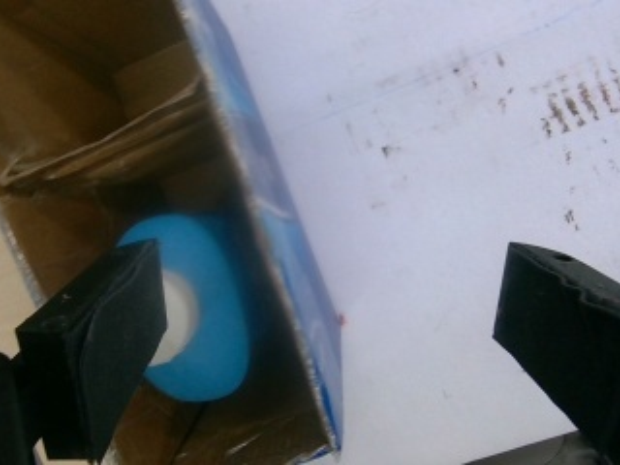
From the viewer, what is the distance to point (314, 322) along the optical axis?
199mm

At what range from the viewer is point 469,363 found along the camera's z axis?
333 millimetres

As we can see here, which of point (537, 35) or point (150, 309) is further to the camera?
point (537, 35)

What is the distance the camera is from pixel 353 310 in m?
0.329

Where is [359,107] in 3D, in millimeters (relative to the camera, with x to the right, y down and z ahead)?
(36, -93, 314)

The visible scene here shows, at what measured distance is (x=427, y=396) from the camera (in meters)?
0.336

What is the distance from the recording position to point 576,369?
0.077 meters

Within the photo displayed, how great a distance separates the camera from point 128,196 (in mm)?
262

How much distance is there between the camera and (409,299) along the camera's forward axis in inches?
12.91

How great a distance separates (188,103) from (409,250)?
213 mm

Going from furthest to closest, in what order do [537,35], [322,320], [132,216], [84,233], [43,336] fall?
[537,35] → [132,216] → [322,320] → [84,233] → [43,336]

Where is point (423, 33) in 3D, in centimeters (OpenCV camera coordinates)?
(8.2, -14.4, 30.8)

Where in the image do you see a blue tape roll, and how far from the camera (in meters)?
(210, 312), 0.161 meters

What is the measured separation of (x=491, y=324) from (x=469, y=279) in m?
0.039

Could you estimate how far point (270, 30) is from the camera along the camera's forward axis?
0.310 metres

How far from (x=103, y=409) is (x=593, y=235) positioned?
0.352m

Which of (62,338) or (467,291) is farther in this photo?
(467,291)

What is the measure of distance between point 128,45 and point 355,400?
0.314 m

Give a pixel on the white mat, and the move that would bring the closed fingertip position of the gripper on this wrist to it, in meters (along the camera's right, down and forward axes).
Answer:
(460,146), offset (0.106, -0.070, 0.203)
